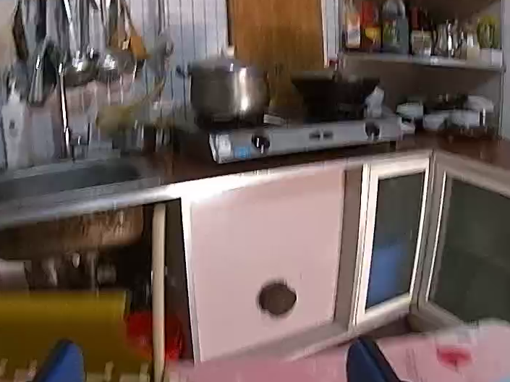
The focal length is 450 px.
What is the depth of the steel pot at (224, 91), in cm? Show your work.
True span ≈ 24.0 cm
Opposite edges: (190, 93), (269, 92)
Span in the image = √((269 − 190)² + (93 − 92)²) = 79 px
Depth = focal length × true span ÷ span in the image = 450 × 24.0 ÷ 79 = 136.7 cm
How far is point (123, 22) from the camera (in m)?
1.384
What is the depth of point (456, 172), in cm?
132.7
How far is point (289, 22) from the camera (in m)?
1.663
